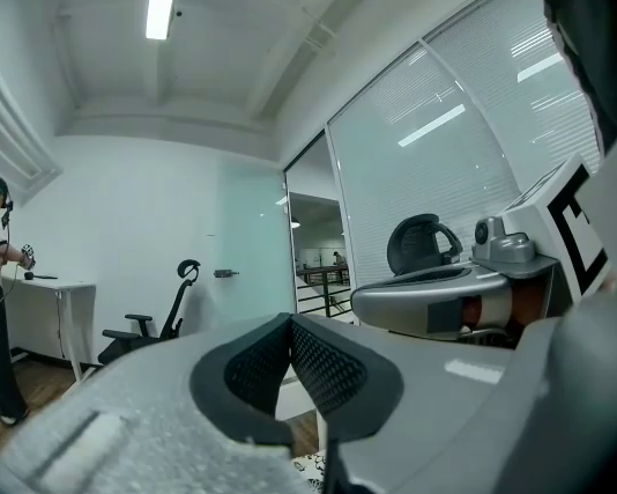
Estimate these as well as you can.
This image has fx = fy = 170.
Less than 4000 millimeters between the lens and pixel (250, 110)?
yes

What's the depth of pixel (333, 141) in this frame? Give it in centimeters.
144.5 centimeters

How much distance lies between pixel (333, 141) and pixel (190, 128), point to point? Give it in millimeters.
1778 millimeters

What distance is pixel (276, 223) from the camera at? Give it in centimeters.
205.1 centimeters

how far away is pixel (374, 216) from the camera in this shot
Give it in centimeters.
117.2 centimeters

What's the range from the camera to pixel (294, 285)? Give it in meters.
2.055 meters

